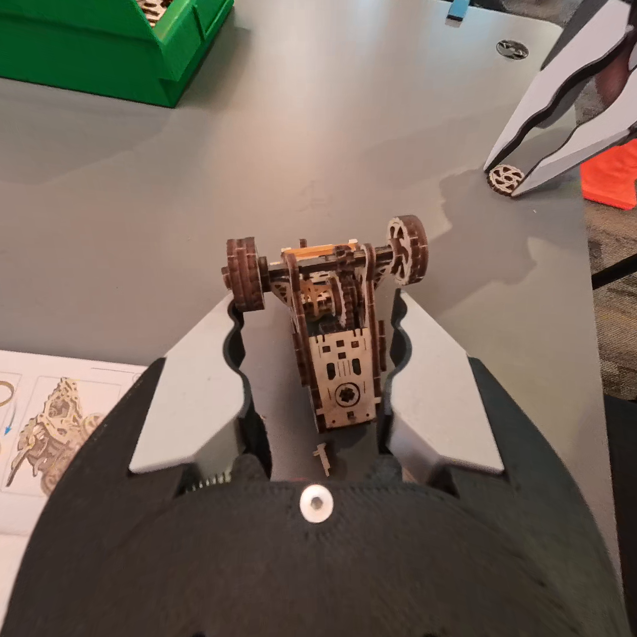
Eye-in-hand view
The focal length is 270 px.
Which object, the surface at 235,59 or the green plastic bin at 103,44, has more distance to the camera?
Answer: the surface at 235,59
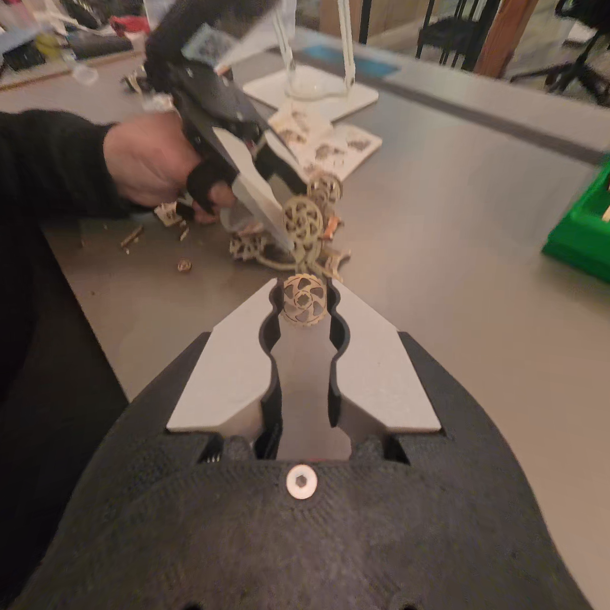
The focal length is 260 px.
Which object, the flat spoked wooden disc at 303,302 or the surface at 411,47, has more distance to the camera?
Answer: the surface at 411,47
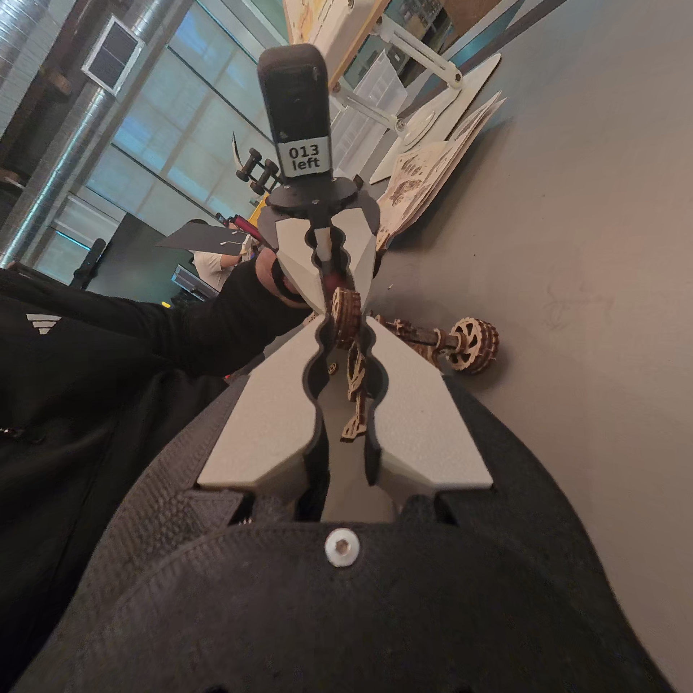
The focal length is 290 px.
Which object, the surface at 610,174 or the surface at 106,19, has more distance to the camera?
Answer: the surface at 106,19
